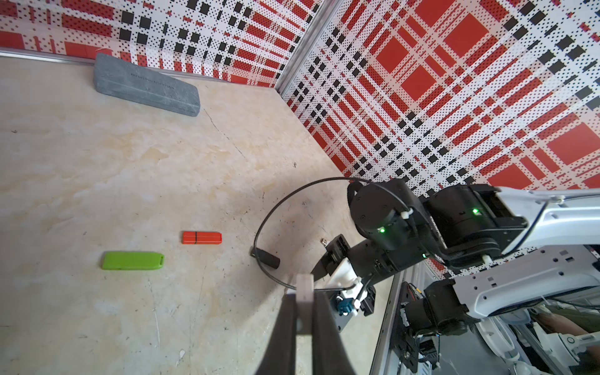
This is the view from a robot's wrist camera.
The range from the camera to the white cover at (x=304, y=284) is 0.097m.
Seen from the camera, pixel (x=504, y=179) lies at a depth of 0.591m.
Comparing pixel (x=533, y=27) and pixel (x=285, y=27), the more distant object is pixel (x=285, y=27).
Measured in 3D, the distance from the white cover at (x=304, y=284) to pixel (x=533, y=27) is 0.779m.
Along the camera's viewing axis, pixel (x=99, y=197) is 0.276m out.
